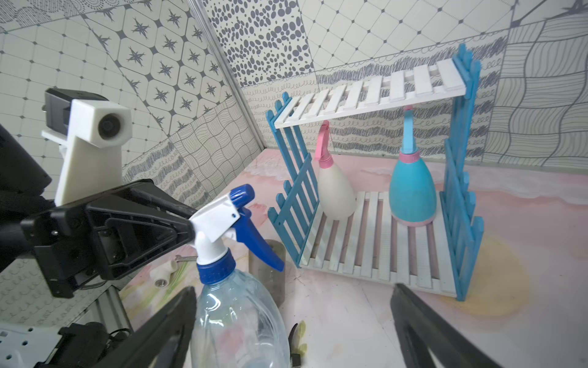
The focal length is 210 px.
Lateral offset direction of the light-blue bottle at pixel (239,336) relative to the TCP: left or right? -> Left.
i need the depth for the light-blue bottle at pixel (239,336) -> 166 millimeters.
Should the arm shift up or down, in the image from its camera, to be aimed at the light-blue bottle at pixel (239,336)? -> Down.
